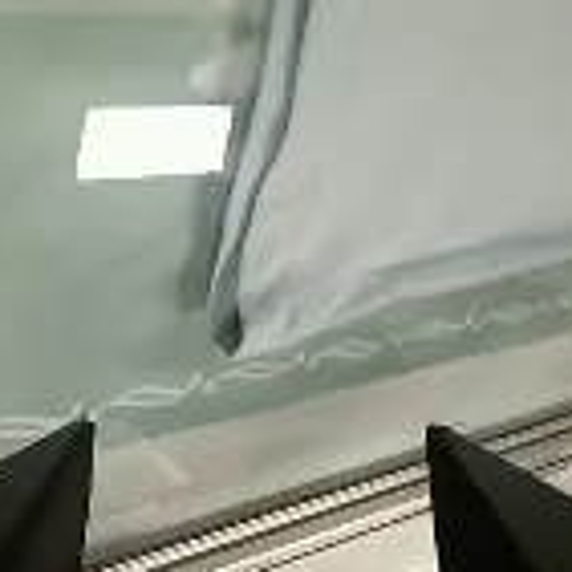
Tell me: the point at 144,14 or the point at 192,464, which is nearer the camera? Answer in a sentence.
Weighing the point at 144,14 against the point at 192,464 for camera distance, the nearer is the point at 144,14.
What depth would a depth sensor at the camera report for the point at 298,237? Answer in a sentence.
The point at 298,237 is at a depth of 10.4 inches.
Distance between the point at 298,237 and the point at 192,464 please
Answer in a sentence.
The distance of the point at 298,237 from the point at 192,464 is about 3.6 inches.
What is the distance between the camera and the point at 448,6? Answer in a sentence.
Measured from the camera, the point at 448,6 is 9.3 inches away.
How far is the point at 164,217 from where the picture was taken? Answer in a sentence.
The scene depth at the point at 164,217 is 9.2 inches.
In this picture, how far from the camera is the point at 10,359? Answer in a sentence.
Along the camera's viewing axis, the point at 10,359 is 9.4 inches out.
